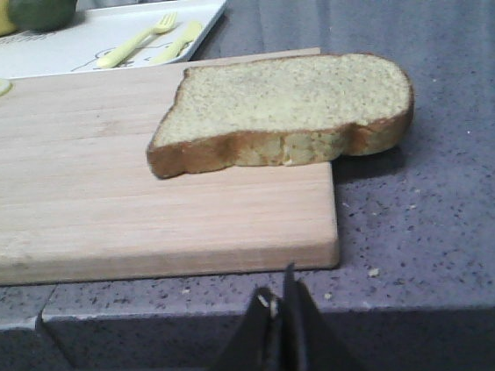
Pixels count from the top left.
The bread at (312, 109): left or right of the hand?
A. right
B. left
A
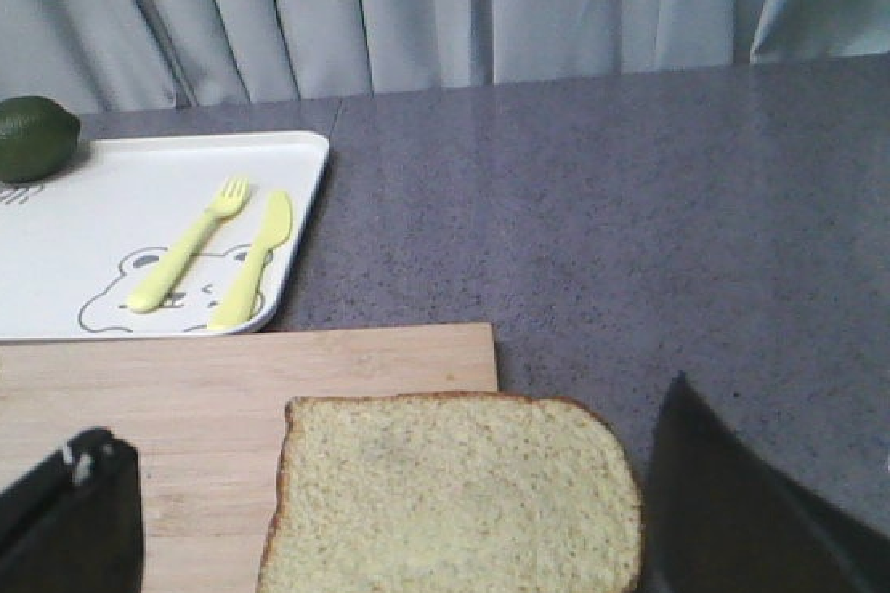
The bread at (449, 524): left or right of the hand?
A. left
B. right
B
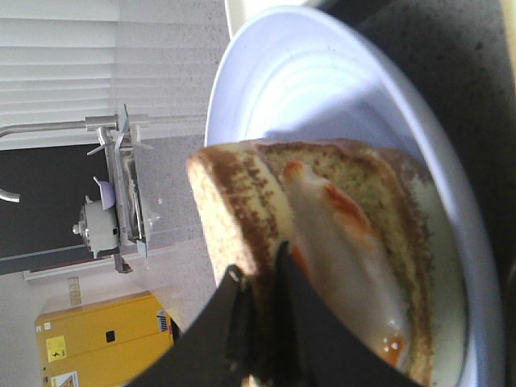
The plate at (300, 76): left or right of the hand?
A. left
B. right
B
